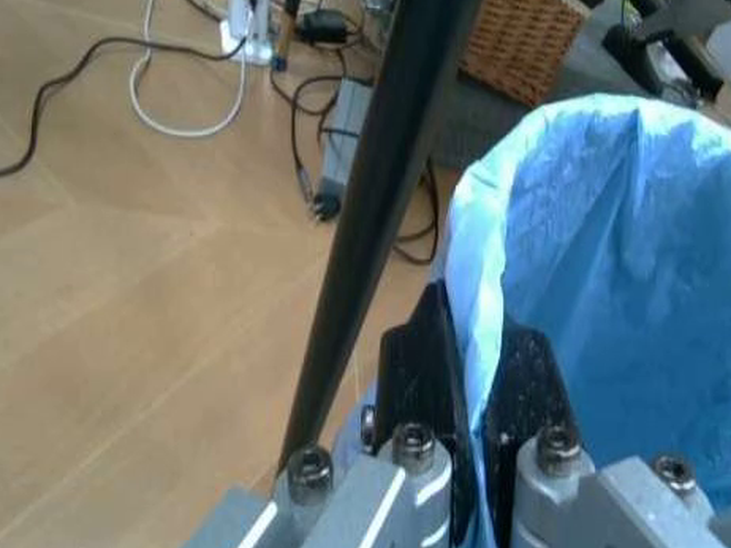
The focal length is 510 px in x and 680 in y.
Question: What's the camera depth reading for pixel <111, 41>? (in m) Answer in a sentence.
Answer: The distance between the lens and pixel <111, 41> is 0.983 m.

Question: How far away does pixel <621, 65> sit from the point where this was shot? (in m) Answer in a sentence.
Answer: In camera coordinates, pixel <621, 65> has a depth of 1.330 m.

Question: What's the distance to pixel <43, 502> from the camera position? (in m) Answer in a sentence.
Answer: Pixel <43, 502> appears at a camera distance of 0.544 m.

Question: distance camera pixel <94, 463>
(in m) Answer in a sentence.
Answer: The z-distance from the camera to pixel <94, 463> is 0.575 m.

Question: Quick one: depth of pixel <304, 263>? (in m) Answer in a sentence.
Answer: The picture puts pixel <304, 263> at a depth of 0.811 m.

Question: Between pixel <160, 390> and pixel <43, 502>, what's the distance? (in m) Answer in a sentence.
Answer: The real-world distance between pixel <160, 390> and pixel <43, 502> is approximately 0.144 m.

